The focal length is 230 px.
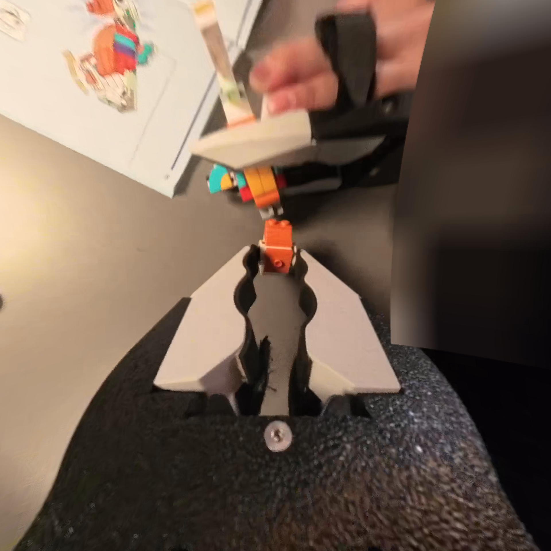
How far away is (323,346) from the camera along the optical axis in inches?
2.93

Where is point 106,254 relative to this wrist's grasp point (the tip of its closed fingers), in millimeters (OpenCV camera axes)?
(-112, 2, 1)

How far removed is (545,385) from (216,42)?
0.275 metres

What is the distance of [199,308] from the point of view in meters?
0.089

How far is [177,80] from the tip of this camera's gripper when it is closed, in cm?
13.4

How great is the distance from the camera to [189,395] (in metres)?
0.061

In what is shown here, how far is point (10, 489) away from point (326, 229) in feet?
0.893

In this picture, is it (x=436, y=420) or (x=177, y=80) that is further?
(x=177, y=80)

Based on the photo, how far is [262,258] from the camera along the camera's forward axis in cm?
13.9

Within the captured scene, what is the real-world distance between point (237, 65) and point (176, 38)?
0.044 metres

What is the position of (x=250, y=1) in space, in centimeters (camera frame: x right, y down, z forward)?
(-1.8, -19.4, 16.3)

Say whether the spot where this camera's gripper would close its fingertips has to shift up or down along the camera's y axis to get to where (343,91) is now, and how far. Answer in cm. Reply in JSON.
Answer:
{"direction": "up", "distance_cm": 7.4}

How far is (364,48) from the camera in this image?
106 mm

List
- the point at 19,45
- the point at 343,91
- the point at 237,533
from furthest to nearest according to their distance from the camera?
the point at 19,45
the point at 343,91
the point at 237,533

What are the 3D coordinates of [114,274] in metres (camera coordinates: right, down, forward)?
(-0.108, -0.001, 0.154)

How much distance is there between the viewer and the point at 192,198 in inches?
6.68

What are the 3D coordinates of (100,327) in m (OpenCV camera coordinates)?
(-0.115, 0.034, 0.152)

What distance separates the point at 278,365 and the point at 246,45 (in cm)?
25.5

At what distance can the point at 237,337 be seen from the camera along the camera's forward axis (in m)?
0.077

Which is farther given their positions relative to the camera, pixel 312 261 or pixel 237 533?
pixel 312 261

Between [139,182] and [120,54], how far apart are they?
7.6 cm

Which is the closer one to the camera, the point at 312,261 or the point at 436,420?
the point at 436,420

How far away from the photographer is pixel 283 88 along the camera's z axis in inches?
4.73

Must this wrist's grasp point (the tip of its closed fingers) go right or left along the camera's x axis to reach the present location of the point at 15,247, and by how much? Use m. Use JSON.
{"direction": "left", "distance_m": 0.156}

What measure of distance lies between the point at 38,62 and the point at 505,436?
0.373 metres

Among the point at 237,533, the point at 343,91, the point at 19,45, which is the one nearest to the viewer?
the point at 237,533

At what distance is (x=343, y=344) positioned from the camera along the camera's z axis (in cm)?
7.5
